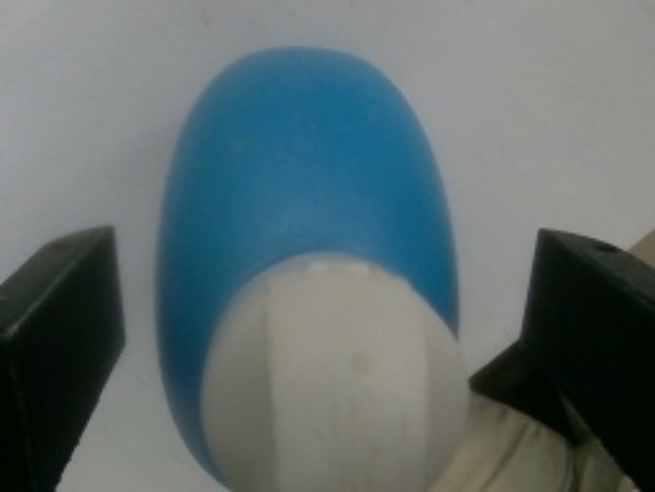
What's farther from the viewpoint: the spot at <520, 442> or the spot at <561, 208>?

The spot at <520, 442>

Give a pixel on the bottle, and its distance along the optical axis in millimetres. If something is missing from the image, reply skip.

<303, 165>, 84 mm

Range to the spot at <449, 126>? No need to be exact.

254 mm

